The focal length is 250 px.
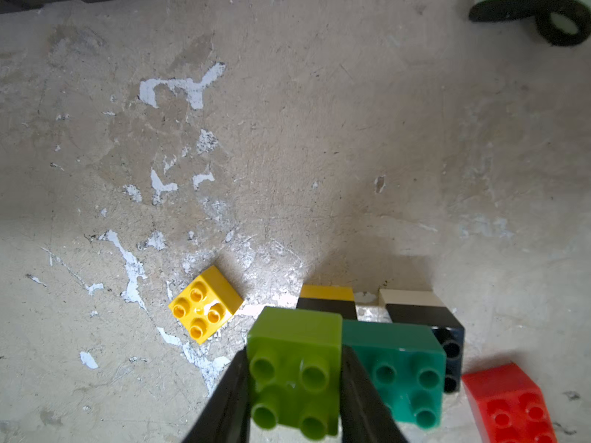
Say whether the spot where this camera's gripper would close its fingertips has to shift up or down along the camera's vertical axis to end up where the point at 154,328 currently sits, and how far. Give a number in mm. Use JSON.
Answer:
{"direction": "down", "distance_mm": 24}

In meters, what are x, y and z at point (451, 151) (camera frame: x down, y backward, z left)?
(-0.036, -0.141, -0.087)

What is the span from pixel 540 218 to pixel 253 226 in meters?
0.164

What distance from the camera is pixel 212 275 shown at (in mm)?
162

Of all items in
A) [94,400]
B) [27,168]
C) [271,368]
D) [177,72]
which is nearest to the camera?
[271,368]

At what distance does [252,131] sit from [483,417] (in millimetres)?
203

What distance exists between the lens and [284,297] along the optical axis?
0.167m

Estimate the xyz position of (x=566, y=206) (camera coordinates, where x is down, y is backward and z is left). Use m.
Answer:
(-0.007, -0.137, -0.146)

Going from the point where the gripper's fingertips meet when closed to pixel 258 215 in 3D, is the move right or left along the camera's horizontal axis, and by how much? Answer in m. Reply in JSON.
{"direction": "left", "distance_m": 0.024}

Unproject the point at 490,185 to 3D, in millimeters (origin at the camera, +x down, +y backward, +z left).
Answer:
(-19, -141, -108)

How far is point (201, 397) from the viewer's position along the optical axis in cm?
18.8

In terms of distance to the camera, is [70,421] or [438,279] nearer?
[438,279]

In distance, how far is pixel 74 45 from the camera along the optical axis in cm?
16.3

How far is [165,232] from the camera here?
0.173m

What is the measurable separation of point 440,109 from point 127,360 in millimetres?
270

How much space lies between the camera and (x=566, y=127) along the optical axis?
132mm

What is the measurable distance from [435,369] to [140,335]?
0.647 feet

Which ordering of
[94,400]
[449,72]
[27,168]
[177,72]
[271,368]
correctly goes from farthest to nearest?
[94,400] → [27,168] → [177,72] → [449,72] → [271,368]

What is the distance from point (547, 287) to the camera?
0.144 meters

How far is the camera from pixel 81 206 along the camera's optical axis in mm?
180

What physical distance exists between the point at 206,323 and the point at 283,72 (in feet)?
0.494

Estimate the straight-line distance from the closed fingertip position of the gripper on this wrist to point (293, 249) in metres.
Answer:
0.074

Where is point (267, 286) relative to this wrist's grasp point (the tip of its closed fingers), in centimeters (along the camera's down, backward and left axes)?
(-0.9, -7.3, 1.8)

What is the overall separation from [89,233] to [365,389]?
208 millimetres

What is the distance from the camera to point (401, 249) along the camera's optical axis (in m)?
0.152

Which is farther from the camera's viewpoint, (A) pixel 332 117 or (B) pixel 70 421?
(B) pixel 70 421

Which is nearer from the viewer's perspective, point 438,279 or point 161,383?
point 438,279
